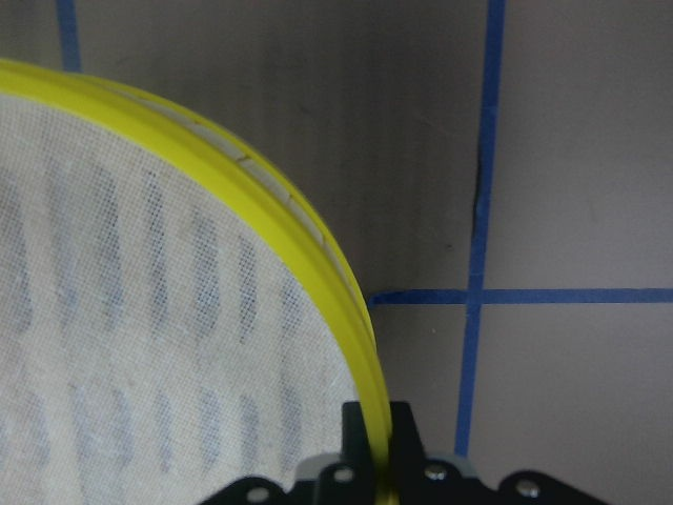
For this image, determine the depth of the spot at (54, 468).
Depth: 17.3 cm.
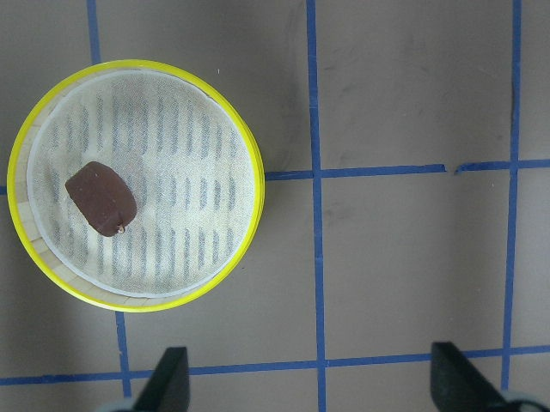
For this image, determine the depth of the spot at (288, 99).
Depth: 45.5 cm.
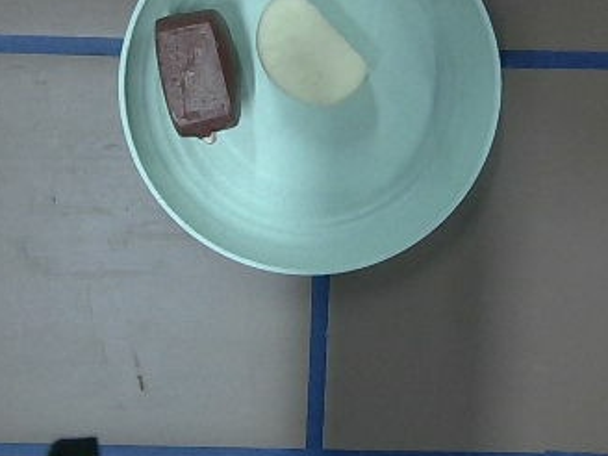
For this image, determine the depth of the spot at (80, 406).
Depth: 51.4 cm.
